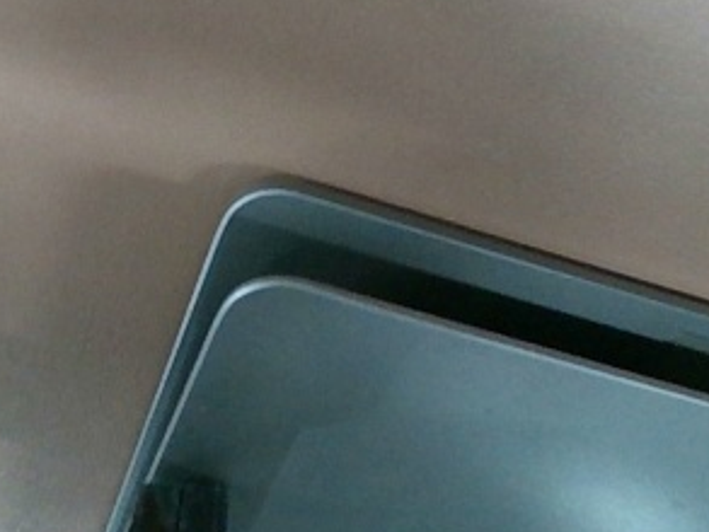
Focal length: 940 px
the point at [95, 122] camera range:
15 cm
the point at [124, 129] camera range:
15 cm
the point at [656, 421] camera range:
18 cm
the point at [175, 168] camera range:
16 cm
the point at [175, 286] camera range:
17 cm
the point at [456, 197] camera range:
17 cm
